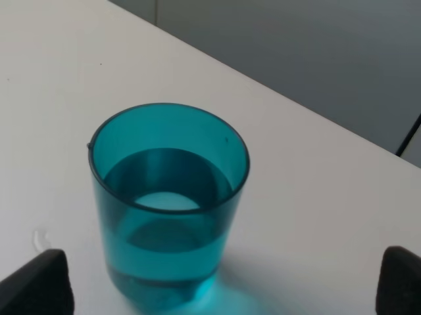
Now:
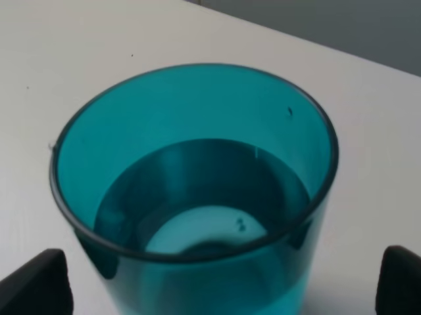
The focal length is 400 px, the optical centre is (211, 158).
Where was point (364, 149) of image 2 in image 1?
[274, 164]
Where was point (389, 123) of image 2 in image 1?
[293, 147]
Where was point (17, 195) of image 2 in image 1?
[3, 171]
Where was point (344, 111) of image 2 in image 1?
[264, 135]
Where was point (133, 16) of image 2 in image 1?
[103, 29]
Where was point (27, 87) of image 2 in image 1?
[8, 80]
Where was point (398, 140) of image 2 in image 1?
[297, 160]
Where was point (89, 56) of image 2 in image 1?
[63, 60]
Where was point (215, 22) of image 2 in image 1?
[173, 47]
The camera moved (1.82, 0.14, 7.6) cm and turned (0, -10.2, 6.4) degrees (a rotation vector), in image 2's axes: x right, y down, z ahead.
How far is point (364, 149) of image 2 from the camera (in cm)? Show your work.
Match in image 1: (274, 164)
Lens distortion: small
Corrected for the turn = (274, 164) rotated by (0, 10.2, -6.4) degrees = (350, 153)
Disparity in x = 350 - 364 = -14 px
Pixels from centre = 350 - 211 = 139 px
Depth = (focal length · move right - pixels from centre · move ahead) / disparity = (400 · 1.82 - 139 · 7.6) / (-14) = (728 - 1056.4) / (-14) = -328.4 / (-14) = 23.5 cm
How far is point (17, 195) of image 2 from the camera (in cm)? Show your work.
Match in image 1: (3, 171)
Lens distortion: small
Corrected for the turn = (3, 171) rotated by (0, 10.2, -6.4) degrees = (89, 188)
Disparity in x = 89 - 17 = 72 px
Pixels from centre = 89 - 211 = -122 px
Depth = (focal length · move right - pixels from centre · move ahead) / disparity = (400 · 1.82 - (-122) · 7.6) / 72 = (728 - (-927.2)) / 72 = 1655.2 / 72 = 23.0 cm
